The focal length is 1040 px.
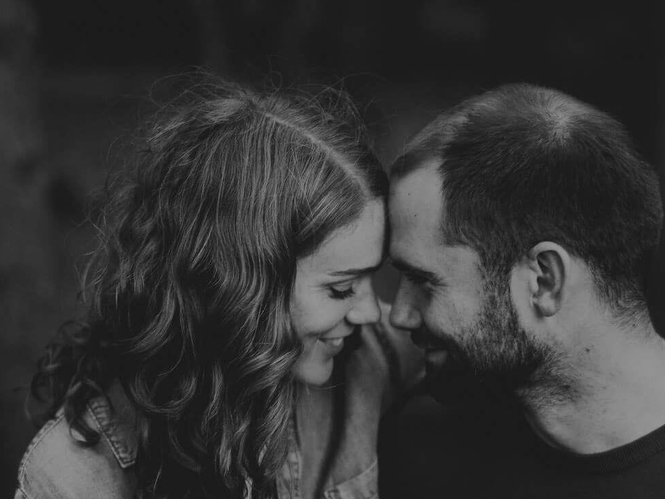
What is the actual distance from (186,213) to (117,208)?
0.28 metres

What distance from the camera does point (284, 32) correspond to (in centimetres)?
1470

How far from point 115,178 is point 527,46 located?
54.5ft

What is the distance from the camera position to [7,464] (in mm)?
5467

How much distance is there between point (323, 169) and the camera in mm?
2485

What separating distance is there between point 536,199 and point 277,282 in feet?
2.12

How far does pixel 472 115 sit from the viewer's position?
8.42 feet

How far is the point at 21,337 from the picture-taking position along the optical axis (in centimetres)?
535

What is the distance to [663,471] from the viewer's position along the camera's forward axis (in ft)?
7.87

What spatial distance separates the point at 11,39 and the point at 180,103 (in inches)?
92.8

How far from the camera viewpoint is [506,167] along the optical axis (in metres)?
2.49

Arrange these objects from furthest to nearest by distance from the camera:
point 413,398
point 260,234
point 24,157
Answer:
point 24,157 → point 413,398 → point 260,234

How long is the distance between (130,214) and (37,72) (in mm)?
3025

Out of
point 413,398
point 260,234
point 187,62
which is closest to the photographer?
point 260,234

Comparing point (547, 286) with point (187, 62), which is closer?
point (547, 286)

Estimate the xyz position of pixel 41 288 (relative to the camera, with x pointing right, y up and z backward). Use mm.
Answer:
(-1477, -204, -5384)

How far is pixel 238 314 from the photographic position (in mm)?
2399

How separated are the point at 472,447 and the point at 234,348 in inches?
30.1

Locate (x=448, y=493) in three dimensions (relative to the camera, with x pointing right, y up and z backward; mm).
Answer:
(313, -660, -2777)

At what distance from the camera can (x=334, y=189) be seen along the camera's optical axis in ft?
8.16

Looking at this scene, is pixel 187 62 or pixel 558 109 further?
pixel 187 62

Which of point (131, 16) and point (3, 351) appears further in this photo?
point (131, 16)

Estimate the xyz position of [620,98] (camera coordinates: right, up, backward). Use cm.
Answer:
(351, 184, -1259)
